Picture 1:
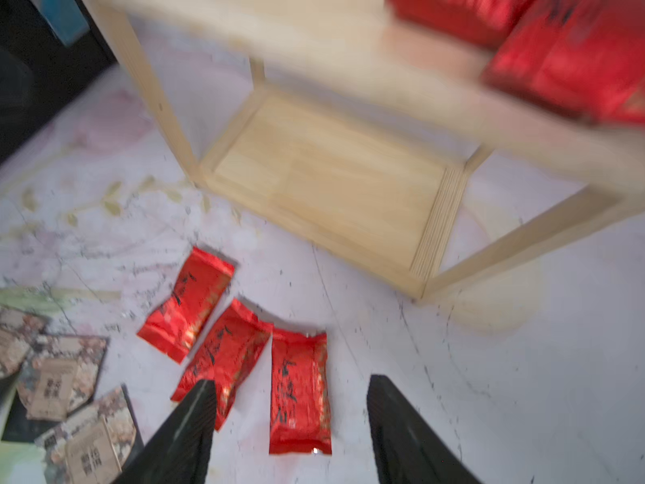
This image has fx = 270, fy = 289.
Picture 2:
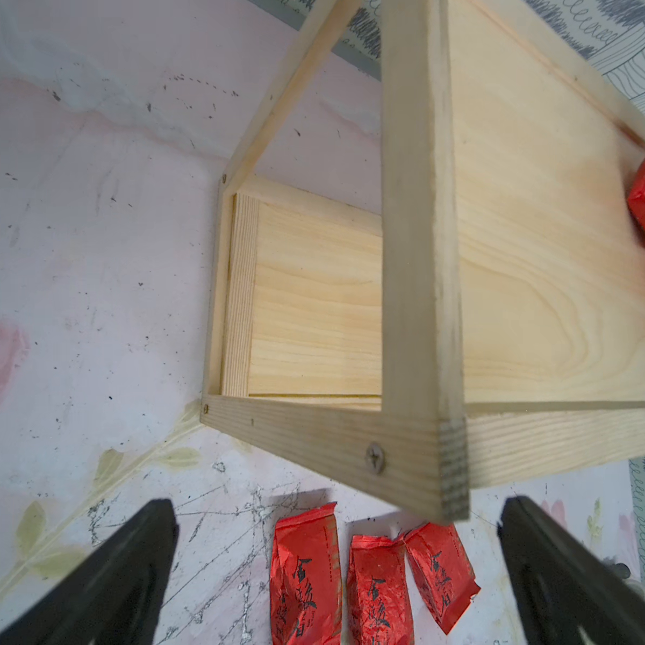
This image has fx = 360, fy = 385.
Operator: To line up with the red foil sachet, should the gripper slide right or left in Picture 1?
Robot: Left
